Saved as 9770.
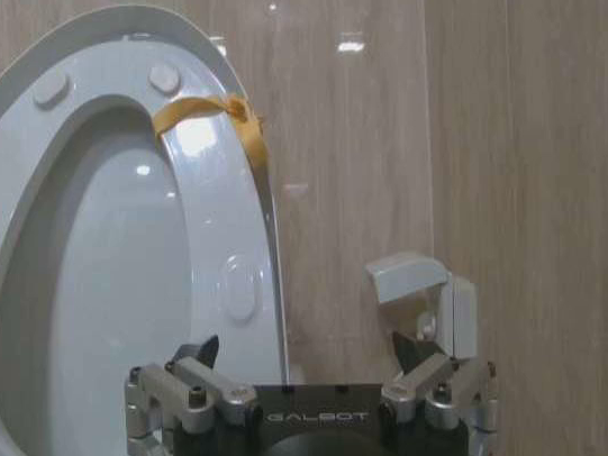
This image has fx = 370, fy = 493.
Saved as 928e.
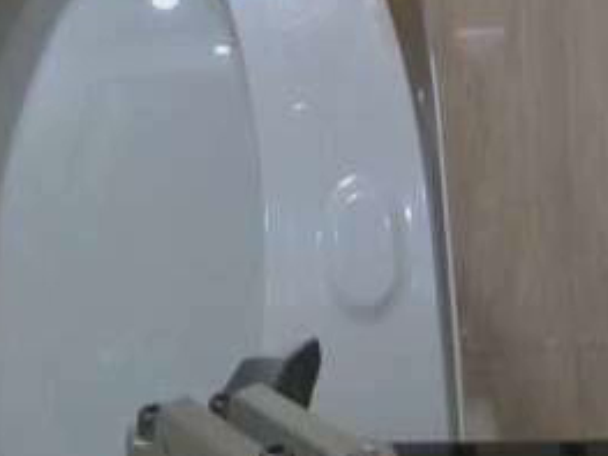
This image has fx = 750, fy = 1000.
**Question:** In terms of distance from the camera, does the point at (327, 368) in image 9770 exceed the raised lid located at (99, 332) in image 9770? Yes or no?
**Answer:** yes

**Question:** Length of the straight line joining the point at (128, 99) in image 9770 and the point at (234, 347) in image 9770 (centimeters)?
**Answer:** Close to 25.3 centimeters.

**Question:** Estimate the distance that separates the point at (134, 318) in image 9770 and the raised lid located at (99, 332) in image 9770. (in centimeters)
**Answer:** Estimated: 4.1 centimeters.

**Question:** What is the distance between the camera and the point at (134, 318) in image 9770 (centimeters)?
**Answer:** That's 39.7 centimeters.

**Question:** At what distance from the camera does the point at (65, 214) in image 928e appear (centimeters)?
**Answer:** About 45.6 centimeters from the camera.

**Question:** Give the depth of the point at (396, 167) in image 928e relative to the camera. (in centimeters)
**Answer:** Close to 32.4 centimeters.

